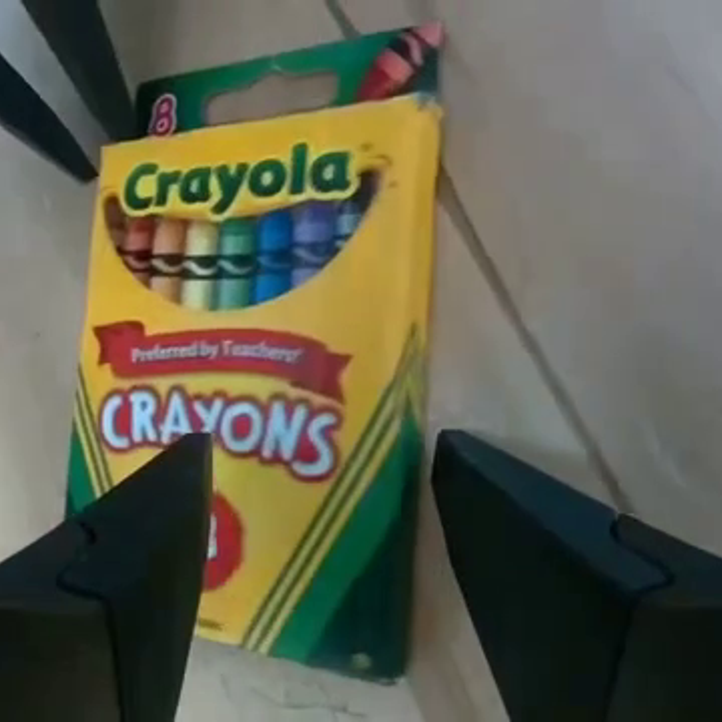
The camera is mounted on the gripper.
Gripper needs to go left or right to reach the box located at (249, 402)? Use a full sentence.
The side of the gripper that the box located at (249, 402) is on is the left.
